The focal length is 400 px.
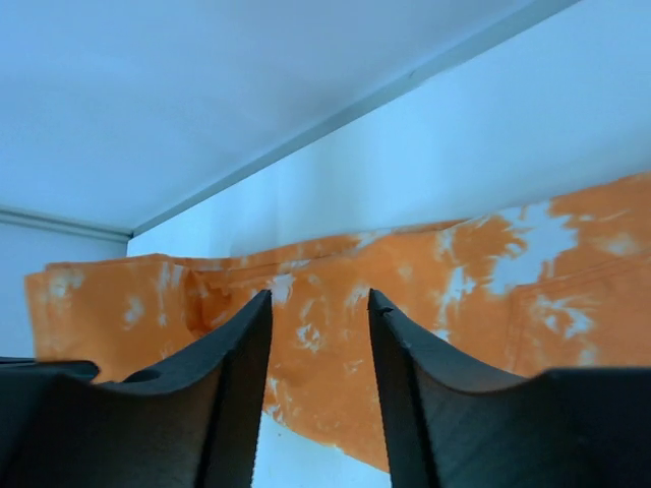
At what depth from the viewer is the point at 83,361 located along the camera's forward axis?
299 mm

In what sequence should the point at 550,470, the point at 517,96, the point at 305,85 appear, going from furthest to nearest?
the point at 305,85 → the point at 517,96 → the point at 550,470

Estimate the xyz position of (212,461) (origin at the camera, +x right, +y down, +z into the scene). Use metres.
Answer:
(-0.019, 0.038, 0.069)

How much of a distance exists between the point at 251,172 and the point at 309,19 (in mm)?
273

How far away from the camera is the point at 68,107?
1.596 feet

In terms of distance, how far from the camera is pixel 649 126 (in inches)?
10.55

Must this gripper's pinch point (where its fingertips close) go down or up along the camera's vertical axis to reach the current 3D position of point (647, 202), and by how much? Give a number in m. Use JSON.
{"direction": "up", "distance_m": 0.046}

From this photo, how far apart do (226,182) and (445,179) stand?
393mm

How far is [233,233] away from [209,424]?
0.554 metres

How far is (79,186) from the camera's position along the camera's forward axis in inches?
27.65

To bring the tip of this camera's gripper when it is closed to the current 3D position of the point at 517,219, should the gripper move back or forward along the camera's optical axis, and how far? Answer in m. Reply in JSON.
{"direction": "forward", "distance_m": 0.138}

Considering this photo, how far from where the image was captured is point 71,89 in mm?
456

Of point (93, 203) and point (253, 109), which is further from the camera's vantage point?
point (93, 203)

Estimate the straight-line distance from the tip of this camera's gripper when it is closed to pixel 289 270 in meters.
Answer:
0.345

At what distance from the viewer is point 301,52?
15.96 inches

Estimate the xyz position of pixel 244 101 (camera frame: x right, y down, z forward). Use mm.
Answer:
(-95, -174, 479)

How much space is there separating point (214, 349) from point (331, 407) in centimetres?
31.8

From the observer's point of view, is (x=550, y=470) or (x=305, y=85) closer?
(x=550, y=470)

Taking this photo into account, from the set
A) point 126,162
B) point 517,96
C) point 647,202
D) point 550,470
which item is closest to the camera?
point 550,470

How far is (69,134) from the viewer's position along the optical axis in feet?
1.780

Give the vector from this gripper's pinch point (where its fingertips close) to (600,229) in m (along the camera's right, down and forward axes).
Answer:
(0.181, -0.031, 0.105)

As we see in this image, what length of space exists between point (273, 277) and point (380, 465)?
0.253m

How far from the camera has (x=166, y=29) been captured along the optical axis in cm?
37.5

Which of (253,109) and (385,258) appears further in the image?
(253,109)

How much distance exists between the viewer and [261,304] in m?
0.130

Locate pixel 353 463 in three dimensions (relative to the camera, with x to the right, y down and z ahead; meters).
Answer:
(0.029, 0.212, 0.384)

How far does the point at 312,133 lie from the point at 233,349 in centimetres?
46.3
